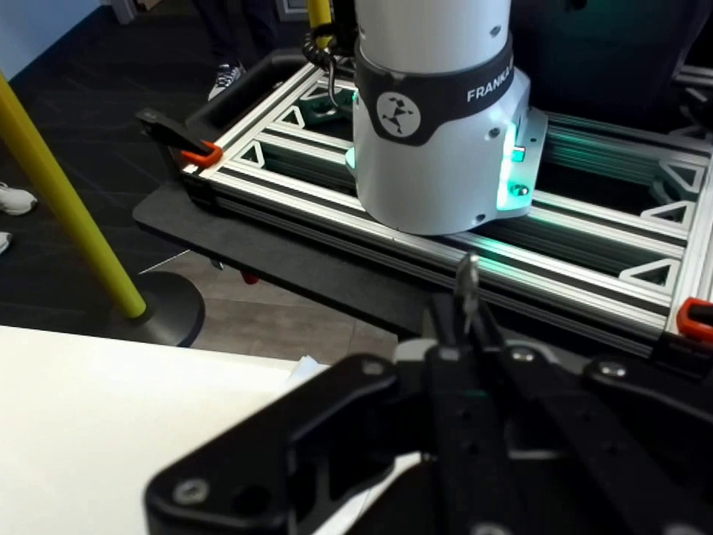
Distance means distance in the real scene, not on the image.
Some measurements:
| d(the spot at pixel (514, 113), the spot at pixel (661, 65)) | 0.178 meters |
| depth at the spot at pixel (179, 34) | 2.956 meters |
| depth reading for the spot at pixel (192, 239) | 0.558 meters |
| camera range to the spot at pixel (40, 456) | 0.363 meters |
